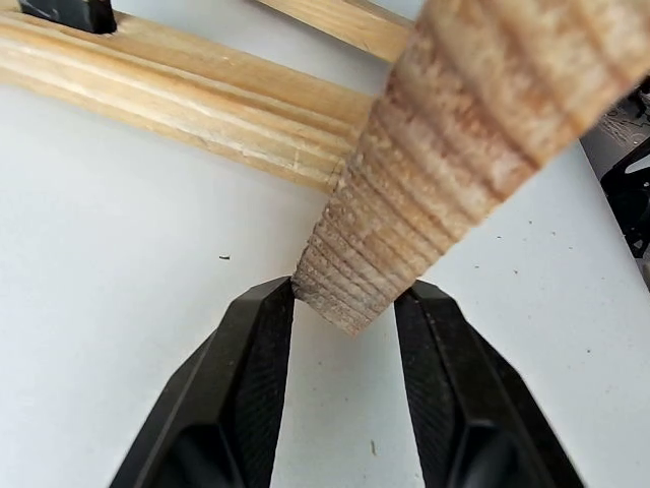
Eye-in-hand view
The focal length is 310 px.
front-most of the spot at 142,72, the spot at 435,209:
spot at 435,209
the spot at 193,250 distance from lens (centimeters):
11.8
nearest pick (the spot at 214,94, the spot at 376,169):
spot at 376,169
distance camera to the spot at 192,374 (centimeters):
6.0
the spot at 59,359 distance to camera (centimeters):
9.3
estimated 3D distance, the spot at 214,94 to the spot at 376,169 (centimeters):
9.0
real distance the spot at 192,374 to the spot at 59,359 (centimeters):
6.5
